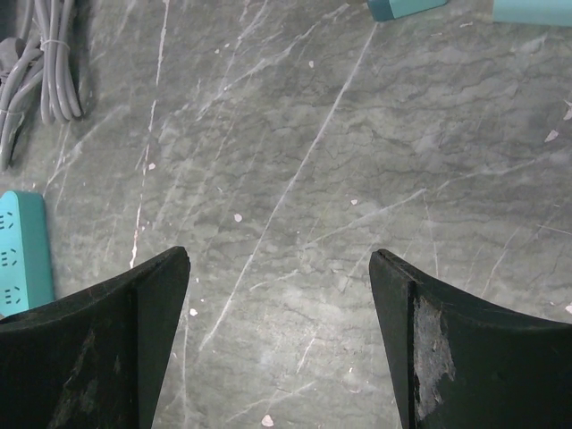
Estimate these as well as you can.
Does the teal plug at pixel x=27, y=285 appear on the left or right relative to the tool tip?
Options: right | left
left
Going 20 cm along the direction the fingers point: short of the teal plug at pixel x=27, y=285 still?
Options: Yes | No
No
